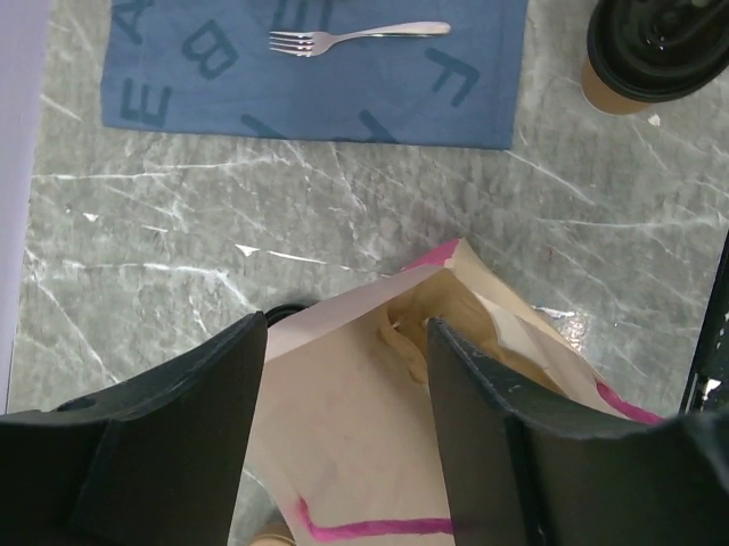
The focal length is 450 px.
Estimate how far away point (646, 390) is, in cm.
37.9
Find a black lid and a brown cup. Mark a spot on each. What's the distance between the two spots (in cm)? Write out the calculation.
Black lid: at (656, 50), depth ~ 27.2 cm
Brown cup: at (608, 101), depth ~ 33.7 cm
Difference in the image plane ~ 0.9 cm
Depth difference = 33.7 - 27.2 = 6.5 cm
Straight-line distance = sqrt(difference in the image plane**2 + depth difference**2) = sqrt(0.9**2 + 6.5**2) = 6.6 cm
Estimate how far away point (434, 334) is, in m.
0.133
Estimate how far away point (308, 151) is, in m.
0.435
